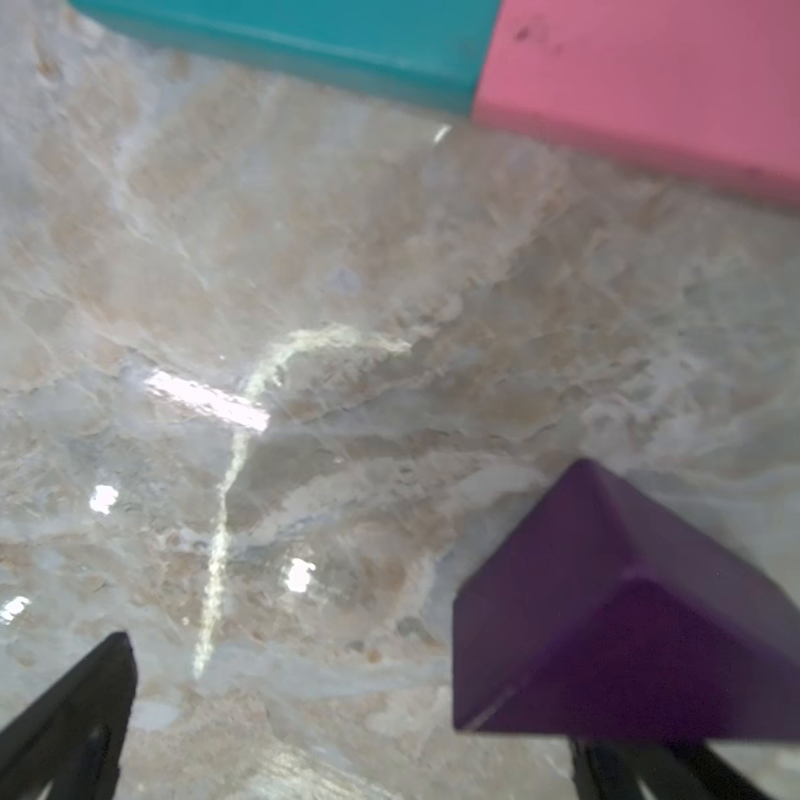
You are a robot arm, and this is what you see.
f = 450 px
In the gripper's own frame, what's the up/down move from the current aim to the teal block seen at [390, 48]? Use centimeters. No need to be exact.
up: 10

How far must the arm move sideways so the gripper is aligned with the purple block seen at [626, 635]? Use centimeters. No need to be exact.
right: 4

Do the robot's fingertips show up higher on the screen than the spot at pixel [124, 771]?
yes

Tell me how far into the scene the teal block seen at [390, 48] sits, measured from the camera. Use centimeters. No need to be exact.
6

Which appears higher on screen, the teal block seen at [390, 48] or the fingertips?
the teal block seen at [390, 48]

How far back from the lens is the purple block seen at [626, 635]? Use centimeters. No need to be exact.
6

